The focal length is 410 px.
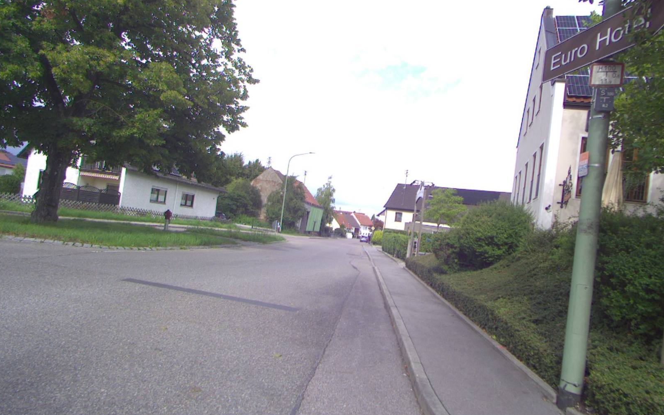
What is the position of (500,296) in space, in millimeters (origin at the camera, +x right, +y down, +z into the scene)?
(2507, 1276, 5899)

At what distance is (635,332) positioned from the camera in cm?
361

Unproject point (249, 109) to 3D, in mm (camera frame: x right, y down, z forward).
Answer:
(-2770, -3178, 14087)

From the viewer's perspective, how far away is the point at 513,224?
25.7ft

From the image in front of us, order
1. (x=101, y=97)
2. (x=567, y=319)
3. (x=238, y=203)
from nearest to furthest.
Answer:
(x=567, y=319)
(x=101, y=97)
(x=238, y=203)

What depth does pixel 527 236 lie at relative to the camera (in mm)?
7629

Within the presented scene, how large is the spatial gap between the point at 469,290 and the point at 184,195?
128 ft

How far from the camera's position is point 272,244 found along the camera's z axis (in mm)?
21672

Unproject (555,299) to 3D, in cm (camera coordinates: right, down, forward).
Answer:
(282, 111, 494)

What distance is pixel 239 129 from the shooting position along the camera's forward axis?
49.5 feet

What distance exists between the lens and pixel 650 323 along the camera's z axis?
11.4 ft

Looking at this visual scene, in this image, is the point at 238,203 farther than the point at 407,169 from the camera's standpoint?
No

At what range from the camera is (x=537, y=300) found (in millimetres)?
5240

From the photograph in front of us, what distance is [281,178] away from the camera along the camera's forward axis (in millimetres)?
60777

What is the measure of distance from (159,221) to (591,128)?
29.4 meters

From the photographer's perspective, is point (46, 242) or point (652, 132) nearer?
point (652, 132)

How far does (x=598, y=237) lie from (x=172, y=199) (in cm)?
3817

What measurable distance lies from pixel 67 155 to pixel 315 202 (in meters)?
61.0

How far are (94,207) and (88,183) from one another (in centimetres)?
901

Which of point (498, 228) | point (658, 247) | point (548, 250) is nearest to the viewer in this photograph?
point (658, 247)

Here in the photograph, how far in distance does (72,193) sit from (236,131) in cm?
2264

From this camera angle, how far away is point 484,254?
8.10m

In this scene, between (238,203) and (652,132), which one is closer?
(652,132)
